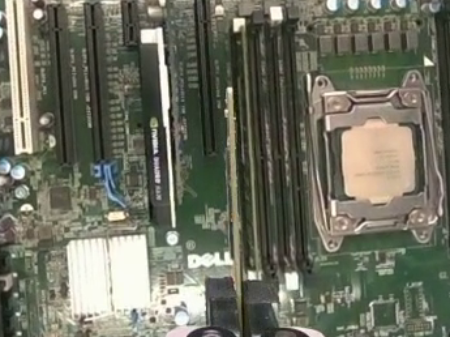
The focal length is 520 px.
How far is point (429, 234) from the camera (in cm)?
30.6
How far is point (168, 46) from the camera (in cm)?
22.6
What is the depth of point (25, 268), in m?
0.289
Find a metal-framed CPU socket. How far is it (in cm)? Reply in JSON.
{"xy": [376, 162], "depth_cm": 29.8}
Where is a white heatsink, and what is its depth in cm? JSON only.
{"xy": [106, 273], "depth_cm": 28.4}
